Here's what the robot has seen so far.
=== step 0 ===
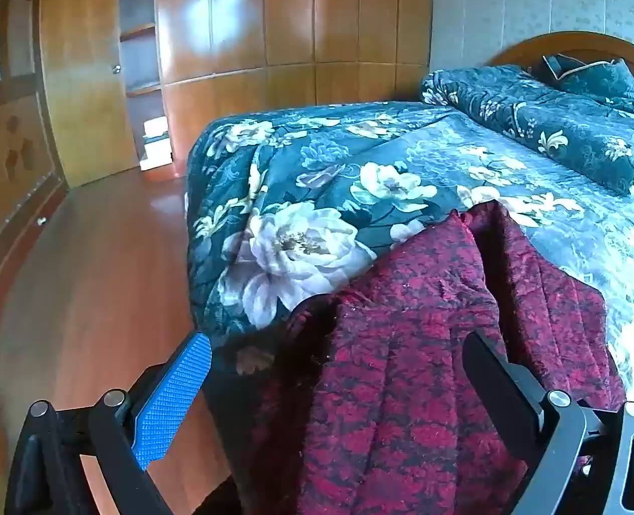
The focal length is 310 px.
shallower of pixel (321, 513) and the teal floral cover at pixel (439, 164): pixel (321, 513)
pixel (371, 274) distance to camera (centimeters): 34.0
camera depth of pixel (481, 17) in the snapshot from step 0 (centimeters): 151.4
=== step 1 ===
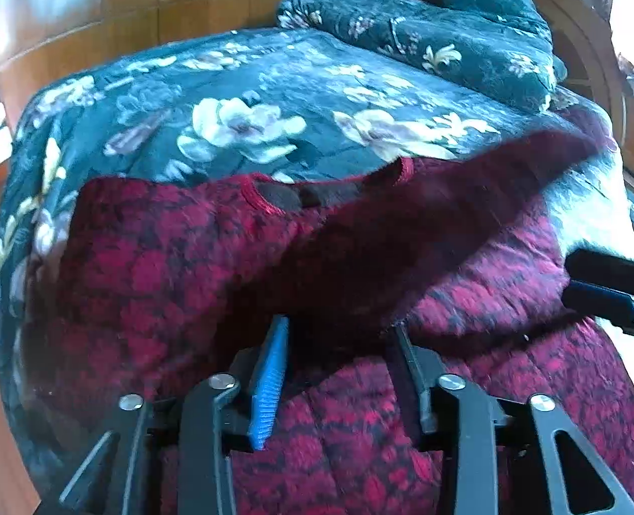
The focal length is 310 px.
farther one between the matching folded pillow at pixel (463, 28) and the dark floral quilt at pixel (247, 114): matching folded pillow
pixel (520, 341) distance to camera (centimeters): 18.4
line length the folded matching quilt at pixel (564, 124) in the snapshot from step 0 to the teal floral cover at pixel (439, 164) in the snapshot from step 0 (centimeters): 58.0
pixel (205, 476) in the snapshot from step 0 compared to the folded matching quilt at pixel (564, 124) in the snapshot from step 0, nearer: pixel (205, 476) in the snapshot from step 0
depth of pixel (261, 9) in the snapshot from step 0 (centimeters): 155.1
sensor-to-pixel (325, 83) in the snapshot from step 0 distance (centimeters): 204.3
